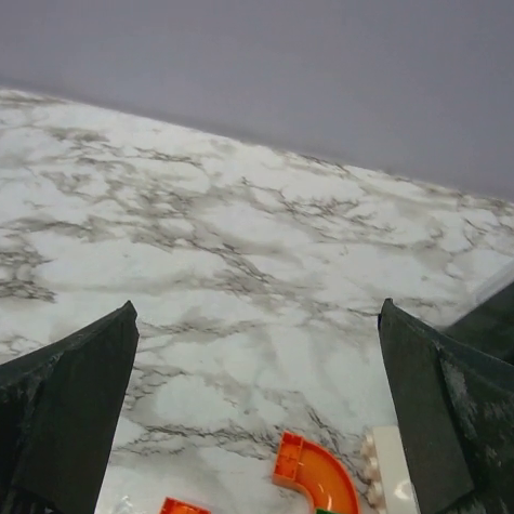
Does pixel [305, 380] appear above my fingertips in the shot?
No
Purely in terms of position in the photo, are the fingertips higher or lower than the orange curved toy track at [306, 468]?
Higher
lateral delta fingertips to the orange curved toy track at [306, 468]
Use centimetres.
Right by 2.9 cm
